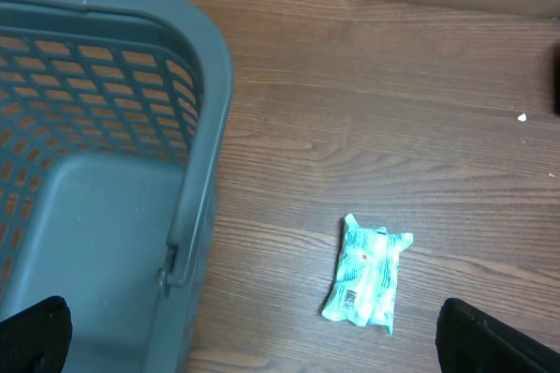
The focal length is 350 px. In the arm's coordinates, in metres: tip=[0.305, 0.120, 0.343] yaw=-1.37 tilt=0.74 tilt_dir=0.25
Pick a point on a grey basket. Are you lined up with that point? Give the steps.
Grey basket: at (68, 92)
Going straight down, the gripper lands at: (260, 299)
Error right in the image ≈ -0.179 m
Error up in the image ≈ 0.185 m
Image right, in the arm's axes = (cos(yaw), sin(yaw)) = (cos(-1.37), sin(-1.37)) = (0.199, -0.980)
Image up, in the arm's axes = (-sin(yaw), cos(yaw)) = (0.980, 0.199)
Move = error right * image right + error up * image up = -0.179 * (0.199, -0.980) + 0.185 * (0.980, 0.199) = (0.146, 0.212) m
Goal = tip + move = (0.305, 0.120) + (0.146, 0.212) = (0.451, 0.332) m
Distance to move = sqrt(0.146^2 + 0.212^2) = 0.257 m
Lined up (within 0.02 m)? 0.257 >= 0.02, so no
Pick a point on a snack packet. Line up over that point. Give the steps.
Snack packet: at (360, 301)
Going straight down, the gripper lands at: (260, 299)
Error right in the image ≈ 0.116 m
Error up in the image ≈ -0.002 m
Image right, in the arm's axes = (cos(yaw), sin(yaw)) = (cos(-1.37), sin(-1.37)) = (0.199, -0.980)
Image up, in the arm's axes = (-sin(yaw), cos(yaw)) = (0.980, 0.199)
Move = error right * image right + error up * image up = 0.116 * (0.199, -0.980) + (-0.002) * (0.980, 0.199) = (0.021, -0.114) m
Goal = tip + move = (0.305, 0.120) + (0.021, -0.114) = (0.326, 0.006) m
Distance to move = sqrt(0.021^2 + (-0.114)^2) = 0.116 m
Lined up to begin with (within 0.02 m)? 0.116 >= 0.02, so no
